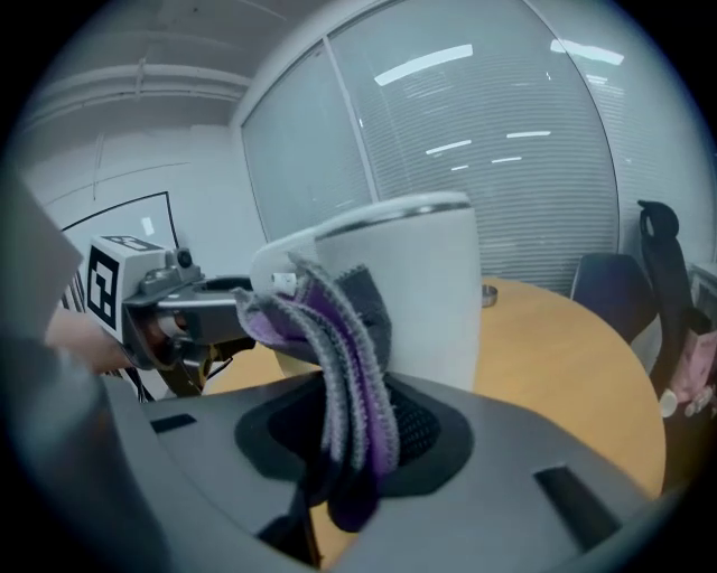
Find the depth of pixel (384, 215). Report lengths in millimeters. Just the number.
80

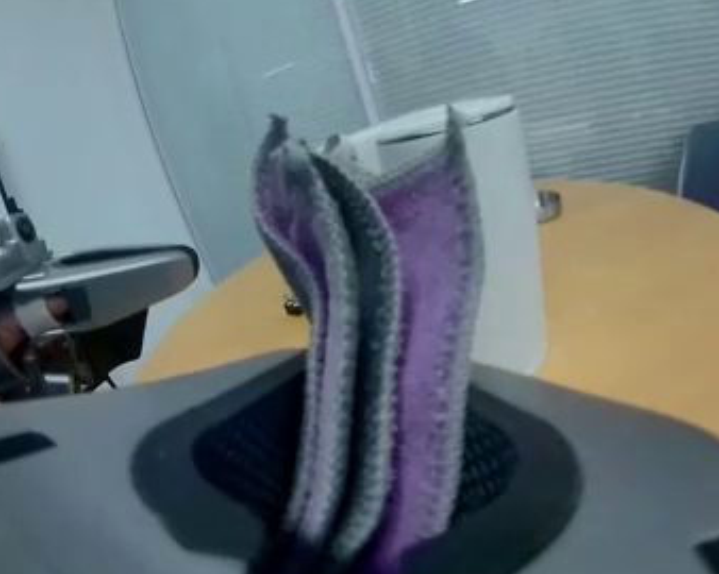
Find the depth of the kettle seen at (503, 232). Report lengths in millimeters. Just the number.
220

